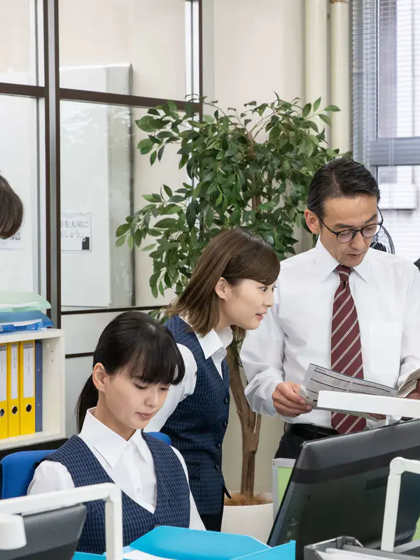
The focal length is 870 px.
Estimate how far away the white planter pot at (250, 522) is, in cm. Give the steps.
Opposite edges: (222, 521), (273, 521)
Physical span: about 20.1 cm
Span in pixels = 273 - 222 = 51 px
Depth = focal length * physical span / span in pixels = 870 * 20.1 / 51 = 342.9 cm
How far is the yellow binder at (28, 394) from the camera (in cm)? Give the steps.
Opposite edges: (27, 341), (27, 434)
Physical span: about 34.5 cm
Span in pixels = 434 - 341 = 93 px
Depth = focal length * physical span / span in pixels = 870 * 34.5 / 93 = 322.7 cm
